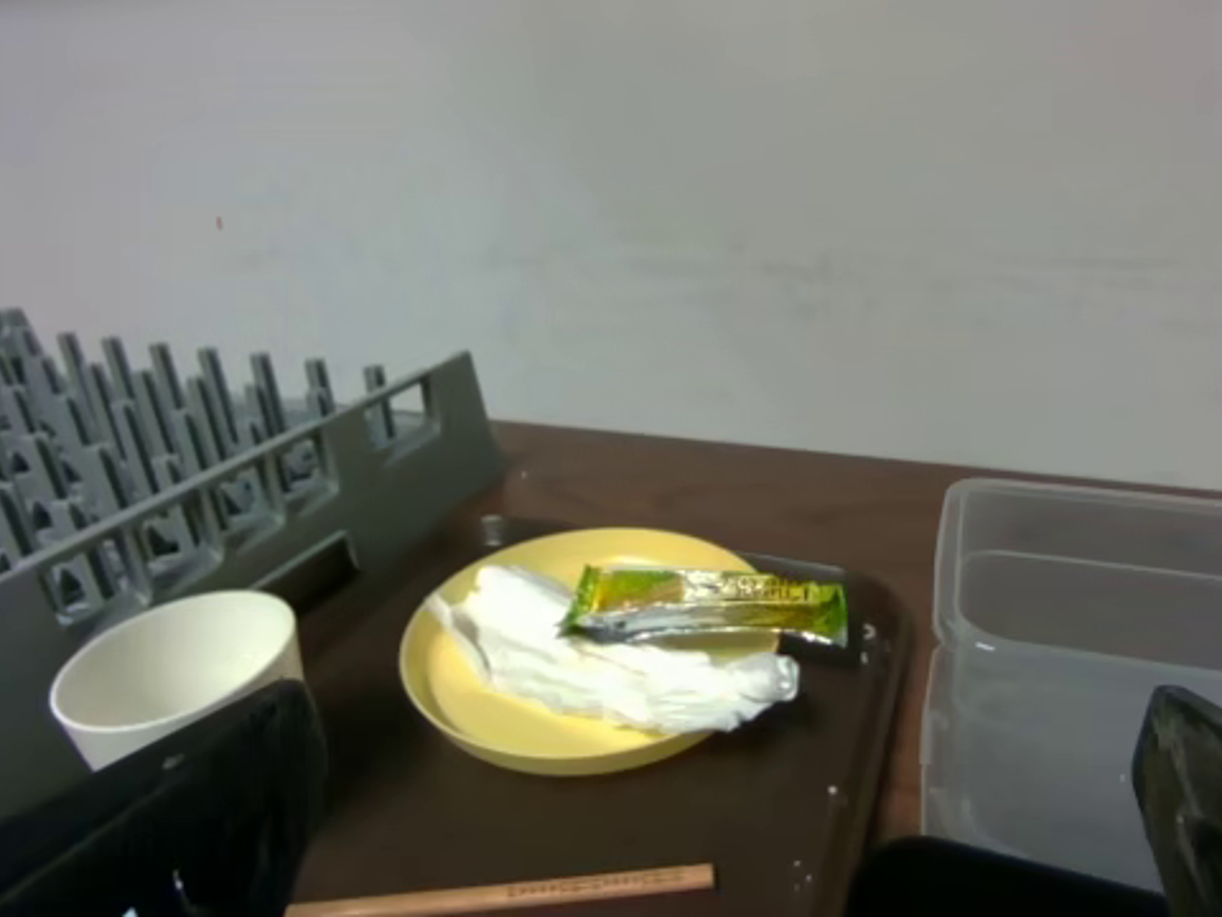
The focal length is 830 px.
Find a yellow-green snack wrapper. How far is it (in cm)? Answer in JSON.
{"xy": [637, 602], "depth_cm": 39.8}
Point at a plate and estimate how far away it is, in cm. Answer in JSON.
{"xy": [525, 737], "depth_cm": 36.4}
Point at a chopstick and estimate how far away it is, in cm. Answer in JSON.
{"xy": [670, 880], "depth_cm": 29.7}
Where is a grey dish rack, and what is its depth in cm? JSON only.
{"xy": [118, 441], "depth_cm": 60.1}
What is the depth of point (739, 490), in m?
0.590
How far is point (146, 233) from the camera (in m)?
0.757
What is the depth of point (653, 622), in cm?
38.9
